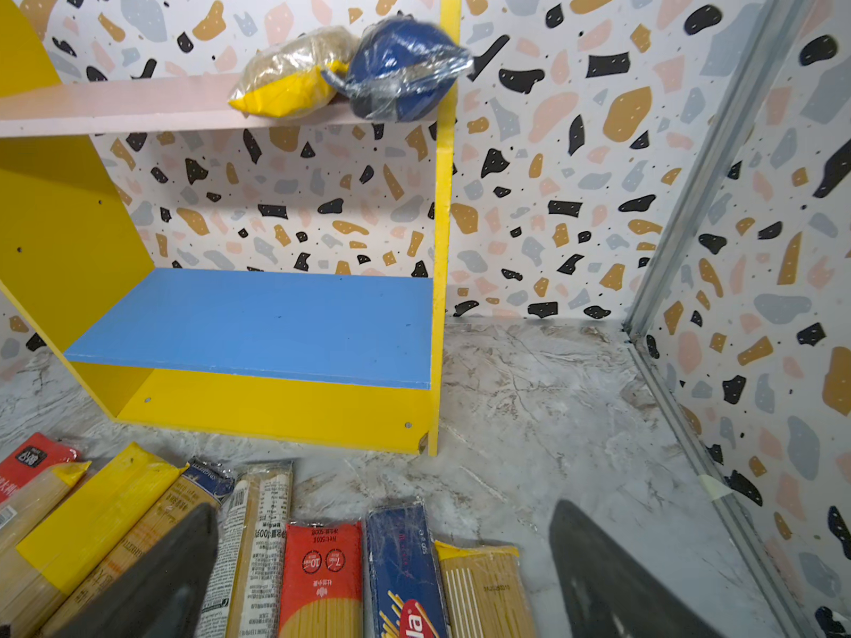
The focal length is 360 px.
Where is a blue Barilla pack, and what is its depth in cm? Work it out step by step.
Pixel: (408, 614)
Opposite edges: (370, 578), (437, 569)
Size in pixels = sqrt((437 - 370)**2 + (578 - 569)**2) = 68 px
Actual size ~ 6.8 cm
Distance from the camera = focal length * actual size / size in pixels = 360 * 6.8 / 68 = 36.0 cm
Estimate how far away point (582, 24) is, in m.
0.448
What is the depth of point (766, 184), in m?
0.444
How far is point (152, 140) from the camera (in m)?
0.593
